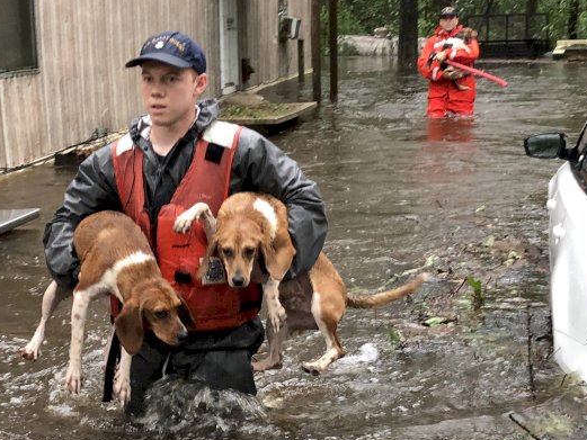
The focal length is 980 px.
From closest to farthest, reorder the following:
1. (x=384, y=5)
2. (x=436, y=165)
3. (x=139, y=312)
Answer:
(x=139, y=312)
(x=436, y=165)
(x=384, y=5)

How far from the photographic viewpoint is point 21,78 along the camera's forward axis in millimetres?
10711

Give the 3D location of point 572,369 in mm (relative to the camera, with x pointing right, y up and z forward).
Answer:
(1076, -577, 3833)

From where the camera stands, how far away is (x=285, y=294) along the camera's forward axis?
4.13 m

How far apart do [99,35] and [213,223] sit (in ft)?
30.9

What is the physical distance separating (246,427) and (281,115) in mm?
10845

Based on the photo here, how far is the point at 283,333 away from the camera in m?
4.25

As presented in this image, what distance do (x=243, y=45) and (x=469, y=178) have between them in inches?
390

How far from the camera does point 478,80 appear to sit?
79.5 feet

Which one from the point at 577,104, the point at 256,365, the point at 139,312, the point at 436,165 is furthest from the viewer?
the point at 577,104

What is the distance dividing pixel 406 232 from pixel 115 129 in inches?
234

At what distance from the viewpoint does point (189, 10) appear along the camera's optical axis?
16.4 m

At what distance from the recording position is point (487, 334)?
5.79 meters

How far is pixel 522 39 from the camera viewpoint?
33.5 metres

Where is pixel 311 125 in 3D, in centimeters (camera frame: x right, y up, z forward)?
(30, 155, 1607)

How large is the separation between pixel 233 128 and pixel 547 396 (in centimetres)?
204

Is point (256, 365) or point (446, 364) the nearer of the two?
point (256, 365)

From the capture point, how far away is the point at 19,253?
774cm

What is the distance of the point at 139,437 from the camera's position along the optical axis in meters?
4.28

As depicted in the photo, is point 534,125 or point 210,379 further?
point 534,125

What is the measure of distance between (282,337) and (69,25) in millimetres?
8431

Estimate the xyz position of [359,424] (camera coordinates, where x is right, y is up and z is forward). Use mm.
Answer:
(306, -947, 4554)
